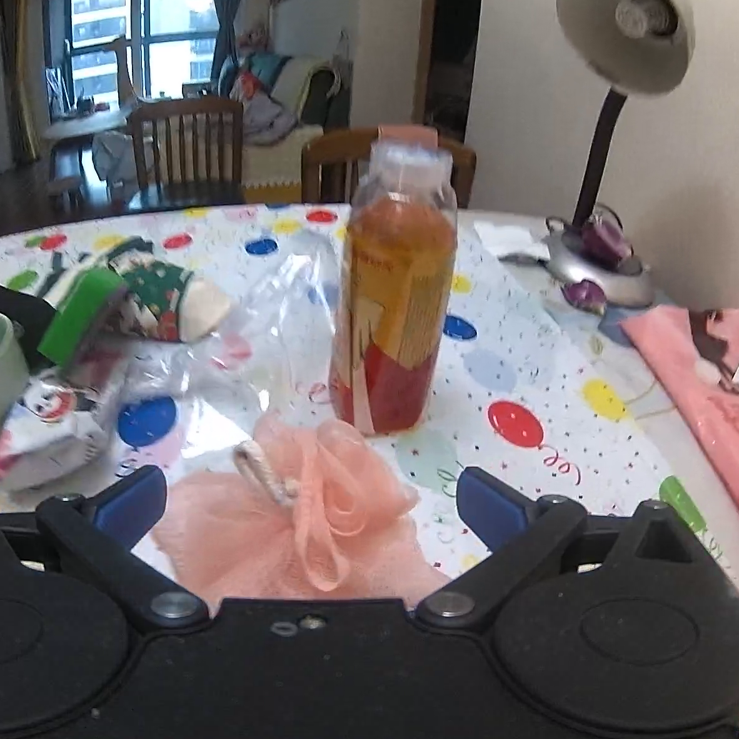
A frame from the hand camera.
- 20 cm wide hole, the orange drink bottle at (399, 305) pass or not
(Y/N)
- Y
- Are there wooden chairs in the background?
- Yes, behind the table
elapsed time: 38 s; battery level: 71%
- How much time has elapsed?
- 38 seconds
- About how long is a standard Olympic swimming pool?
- An Olympic swimming pool is 50 metres long.
- Can you estimate how far the orange drink bottle at (399, 305) is from the thing at (162, 299)?
- 21.1 cm
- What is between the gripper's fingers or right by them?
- A peach-pink mesh bath puff
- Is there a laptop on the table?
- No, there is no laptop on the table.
